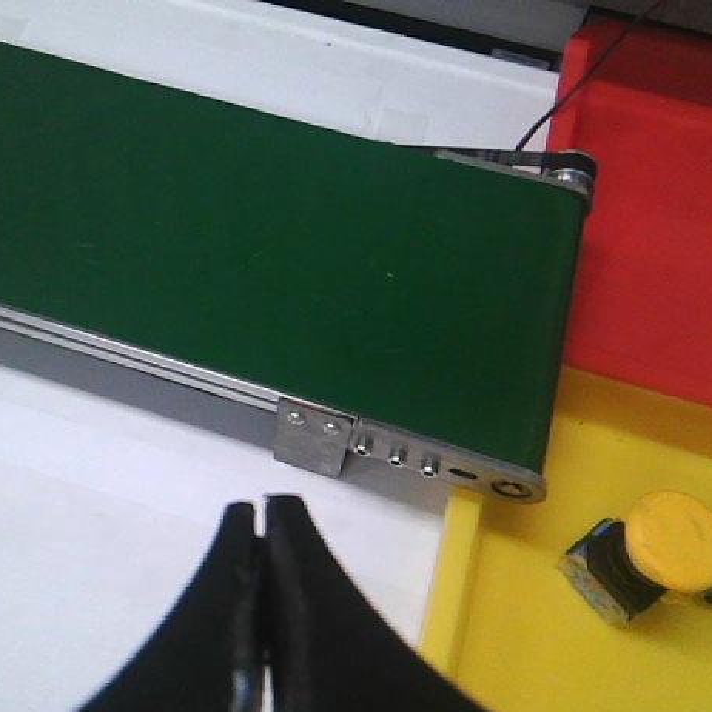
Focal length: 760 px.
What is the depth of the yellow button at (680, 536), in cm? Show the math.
True size ≈ 3.6 cm
Opposite edges: (655, 580), (701, 503)
Size in the image = √((701 - 655)² + (580 - 503)²) = 90 px
Depth = focal length · true size / size in the image = 760 · 3.6 / 90 = 30.4 cm
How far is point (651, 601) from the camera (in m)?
0.32
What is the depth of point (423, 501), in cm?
37.5
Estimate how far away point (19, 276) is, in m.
0.34
